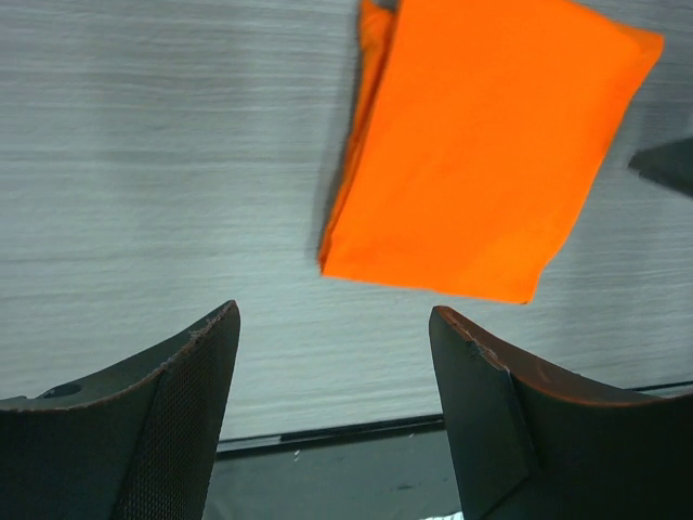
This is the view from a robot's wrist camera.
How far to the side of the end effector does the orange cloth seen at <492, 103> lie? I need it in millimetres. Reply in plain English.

The lateral shift required before the jaws line up with the orange cloth seen at <492, 103> is 109 millimetres right.

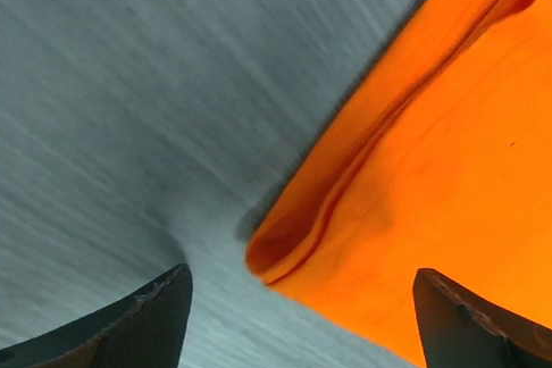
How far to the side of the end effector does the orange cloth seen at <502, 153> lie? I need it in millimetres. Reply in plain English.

The lateral shift required before the jaws line up with the orange cloth seen at <502, 153> is 77 millimetres right.

